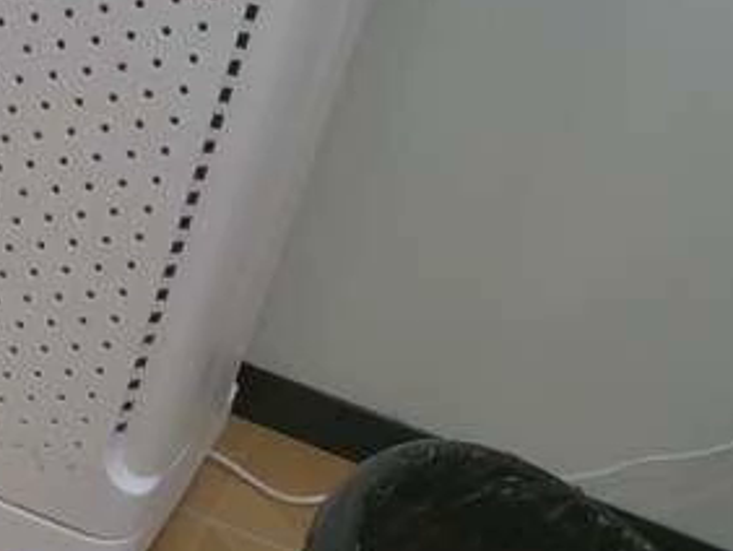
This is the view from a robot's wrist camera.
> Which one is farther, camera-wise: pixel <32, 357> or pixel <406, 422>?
pixel <406, 422>
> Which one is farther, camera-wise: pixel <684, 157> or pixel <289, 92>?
pixel <684, 157>
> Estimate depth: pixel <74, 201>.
52.7 centimetres
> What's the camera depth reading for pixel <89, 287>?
53.6 centimetres
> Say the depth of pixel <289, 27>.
51.7 centimetres
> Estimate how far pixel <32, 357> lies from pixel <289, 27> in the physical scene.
22.1 centimetres
